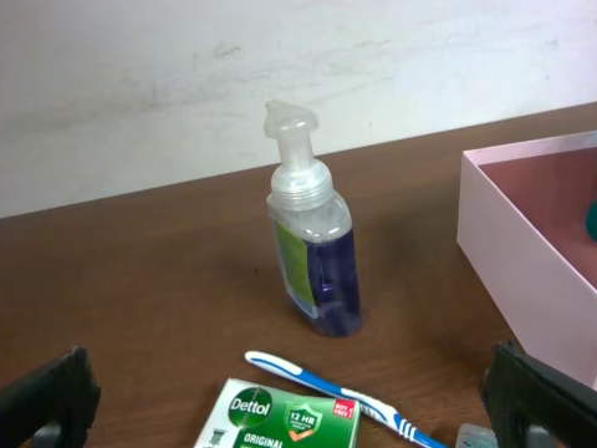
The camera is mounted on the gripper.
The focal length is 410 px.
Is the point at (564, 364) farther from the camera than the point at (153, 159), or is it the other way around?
The point at (153, 159)
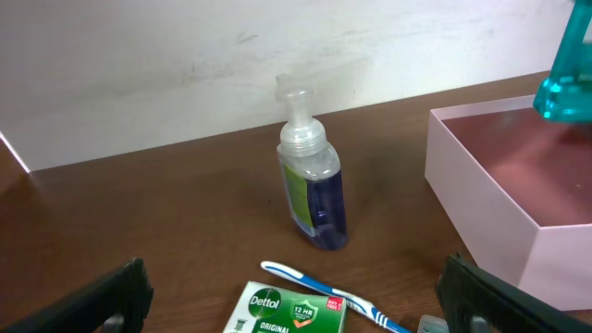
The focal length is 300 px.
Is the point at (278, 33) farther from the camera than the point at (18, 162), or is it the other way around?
The point at (18, 162)
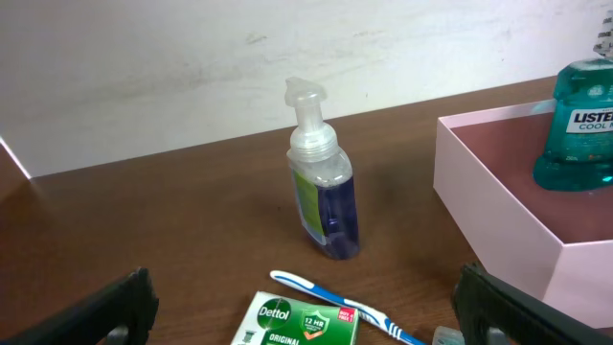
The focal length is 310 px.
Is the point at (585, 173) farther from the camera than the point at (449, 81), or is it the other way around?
The point at (449, 81)
